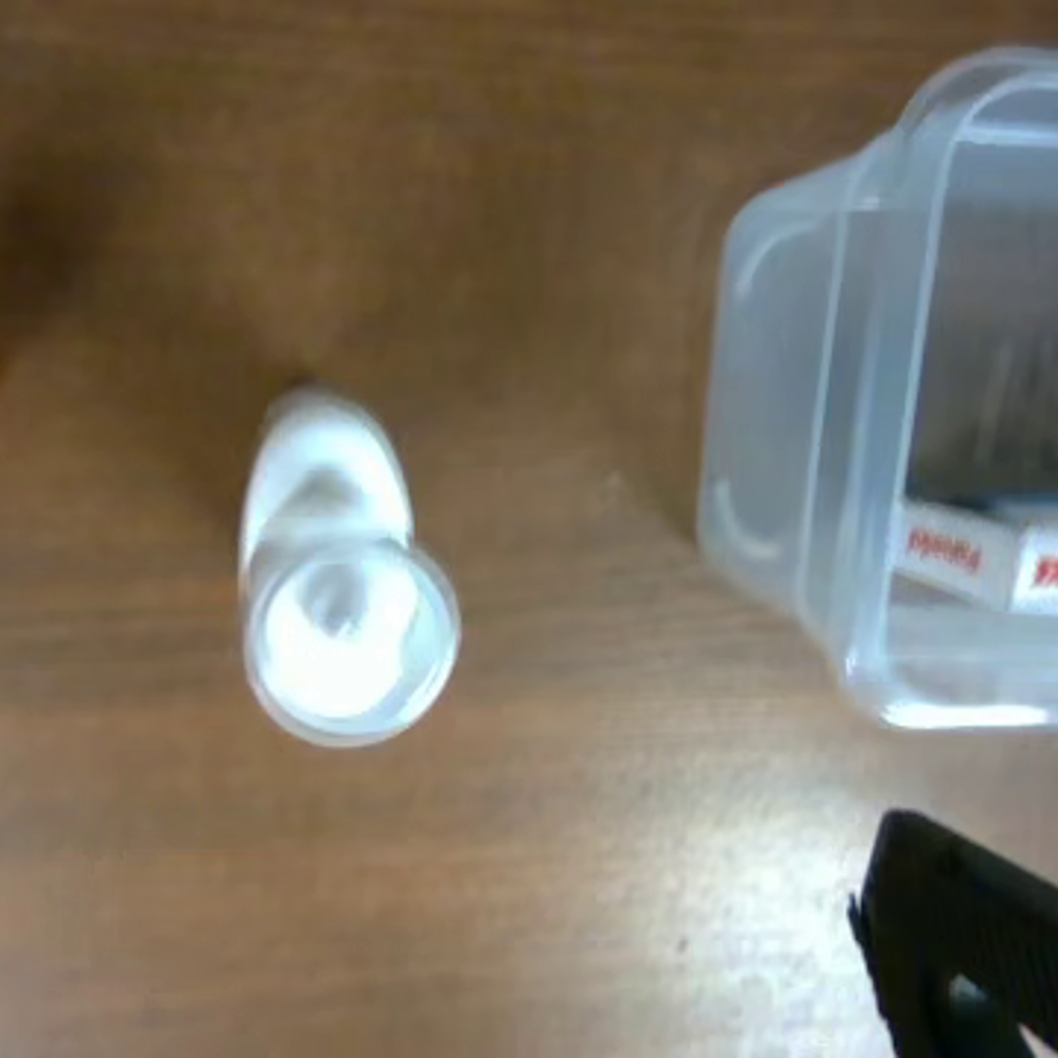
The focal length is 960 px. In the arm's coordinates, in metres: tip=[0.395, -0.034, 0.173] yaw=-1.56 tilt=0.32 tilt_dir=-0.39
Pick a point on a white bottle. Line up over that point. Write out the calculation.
White bottle: pixel (354, 612)
Where the gripper would land: (366, 722)
Gap right in the picture ≈ -0.002 m
Gap up in the picture ≈ 0.015 m
Picture right, in the arm's axes = (cos(yaw), sin(yaw)) = (cos(-1.56), sin(-1.56)) = (0.011, -1.000)
Picture up, in the arm's axes = (-sin(yaw), cos(yaw)) = (1.000, 0.011)
Move = gap right × picture right + gap up × picture up = -0.002 × (0.011, -1.000) + 0.015 × (1.000, 0.011) = (0.015, 0.002) m
Target = tip + move = (0.395, -0.034) + (0.015, 0.002) = (0.410, -0.032) m
Distance to move = √(0.015² + 0.002²) = 0.015 m
Lined up already (within 0.02 m)? 0.015 < 0.02, so yes
